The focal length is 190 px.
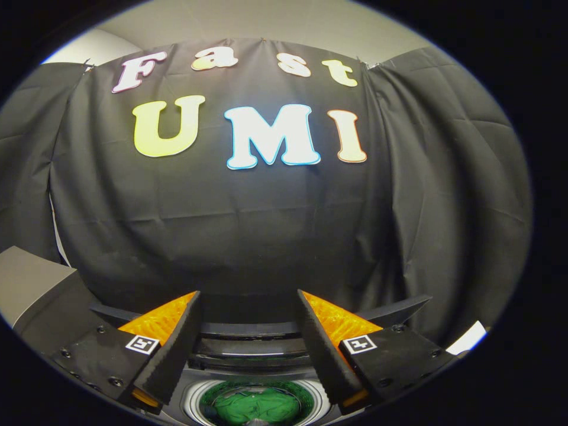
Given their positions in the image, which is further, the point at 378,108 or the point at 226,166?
the point at 378,108

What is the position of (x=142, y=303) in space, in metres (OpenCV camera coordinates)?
(-0.652, 0.496, 0.642)

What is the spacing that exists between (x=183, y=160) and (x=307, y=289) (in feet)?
2.742

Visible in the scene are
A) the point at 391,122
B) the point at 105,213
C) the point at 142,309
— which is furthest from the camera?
the point at 391,122

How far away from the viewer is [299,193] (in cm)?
75.7

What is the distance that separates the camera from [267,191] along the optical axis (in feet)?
2.396

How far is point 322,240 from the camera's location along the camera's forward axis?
814mm

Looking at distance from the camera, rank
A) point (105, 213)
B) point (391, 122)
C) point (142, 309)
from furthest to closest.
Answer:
1. point (391, 122)
2. point (142, 309)
3. point (105, 213)

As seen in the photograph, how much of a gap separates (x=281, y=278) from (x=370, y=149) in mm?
792

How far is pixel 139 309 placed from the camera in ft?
2.085

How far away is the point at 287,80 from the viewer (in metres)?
0.688

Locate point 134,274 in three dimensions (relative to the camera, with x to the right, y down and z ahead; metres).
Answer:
(-0.651, 0.314, 0.625)

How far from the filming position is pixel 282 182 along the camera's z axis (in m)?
0.737

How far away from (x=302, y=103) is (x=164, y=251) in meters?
0.923

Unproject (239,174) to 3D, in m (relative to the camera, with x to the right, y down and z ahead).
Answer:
(-0.165, -0.169, 0.704)

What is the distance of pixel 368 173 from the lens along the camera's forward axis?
828 millimetres

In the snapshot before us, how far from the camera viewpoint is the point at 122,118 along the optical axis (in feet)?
1.725

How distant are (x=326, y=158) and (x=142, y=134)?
30.81 inches

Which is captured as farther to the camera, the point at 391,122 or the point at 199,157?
the point at 391,122

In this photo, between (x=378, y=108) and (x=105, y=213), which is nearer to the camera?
(x=105, y=213)

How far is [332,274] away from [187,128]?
0.984m

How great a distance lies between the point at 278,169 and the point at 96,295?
113.7 cm

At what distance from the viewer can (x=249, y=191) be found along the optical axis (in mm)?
717
